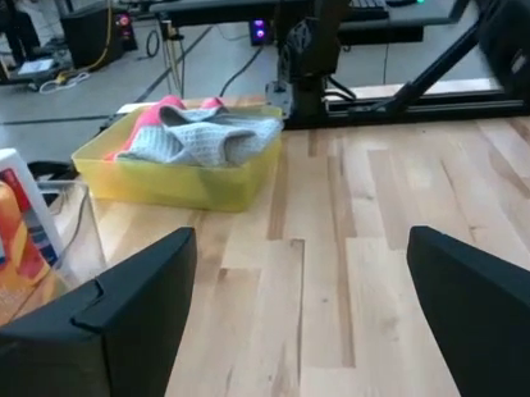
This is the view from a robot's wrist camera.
**Tell me the gap between the fingertips and the small white bottle located at 3,164. I need it in mm.**
About 349 mm.

**Would the gripper have to move left or right to meet the yellow tray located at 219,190?**
Left.

**What's the approach distance from the fingertips to the yellow tray? I need it in mm.**
About 367 mm.

